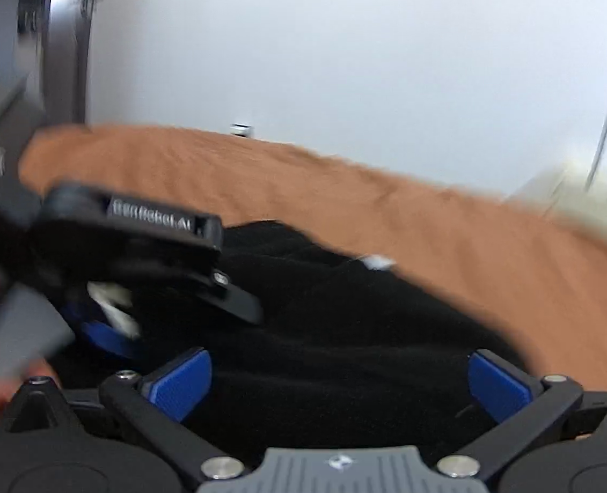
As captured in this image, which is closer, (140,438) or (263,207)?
(140,438)

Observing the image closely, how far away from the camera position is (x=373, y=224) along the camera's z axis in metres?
0.573

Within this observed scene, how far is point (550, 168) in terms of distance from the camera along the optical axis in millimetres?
1597

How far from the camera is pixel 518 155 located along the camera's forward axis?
163.3 cm

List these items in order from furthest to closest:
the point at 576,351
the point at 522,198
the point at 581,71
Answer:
1. the point at 522,198
2. the point at 581,71
3. the point at 576,351

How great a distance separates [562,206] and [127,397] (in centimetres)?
183.2

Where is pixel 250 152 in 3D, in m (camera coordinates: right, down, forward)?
(-0.112, -0.195, 0.811)

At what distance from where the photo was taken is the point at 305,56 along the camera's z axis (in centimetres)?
178.0

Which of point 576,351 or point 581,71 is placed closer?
point 576,351

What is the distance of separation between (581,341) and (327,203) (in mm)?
418

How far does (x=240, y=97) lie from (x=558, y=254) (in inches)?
69.92

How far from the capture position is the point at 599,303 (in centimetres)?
45.3

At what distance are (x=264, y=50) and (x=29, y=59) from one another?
9.807ft

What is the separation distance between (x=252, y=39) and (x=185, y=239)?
6.378 ft

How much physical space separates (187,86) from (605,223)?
2205 millimetres

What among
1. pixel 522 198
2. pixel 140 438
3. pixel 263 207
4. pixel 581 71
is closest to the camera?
pixel 140 438

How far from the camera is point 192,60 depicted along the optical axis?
1956 mm

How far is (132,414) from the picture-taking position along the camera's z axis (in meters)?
0.074

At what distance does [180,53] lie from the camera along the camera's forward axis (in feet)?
6.419

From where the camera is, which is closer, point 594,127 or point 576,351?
point 576,351

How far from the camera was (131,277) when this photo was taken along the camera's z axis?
7.65 inches

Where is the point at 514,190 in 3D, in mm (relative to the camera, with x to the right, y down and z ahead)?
(1000, -272, 1707)

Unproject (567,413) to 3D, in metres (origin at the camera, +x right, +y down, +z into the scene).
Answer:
(0.060, 0.038, 0.071)
